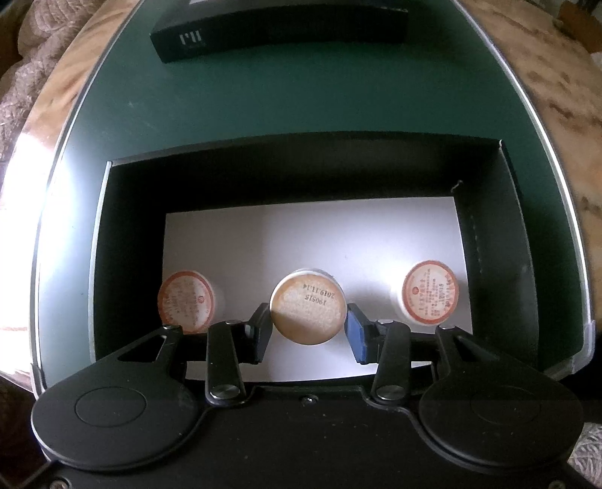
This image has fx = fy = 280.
### distance from camera to the spot at (77, 214)? [inches]
7.7

### Which is the more faraway one, the spot at (197, 234) or the spot at (244, 105)?
spot at (244, 105)

### Out of the spot at (67, 204) and the spot at (365, 380), which one is the farther away?
spot at (67, 204)

### Please tell me the depth of the spot at (177, 69) as seen from the camera. [inches]
9.3

### What distance is the spot at (442, 149) from the camera at? [inches]
6.3

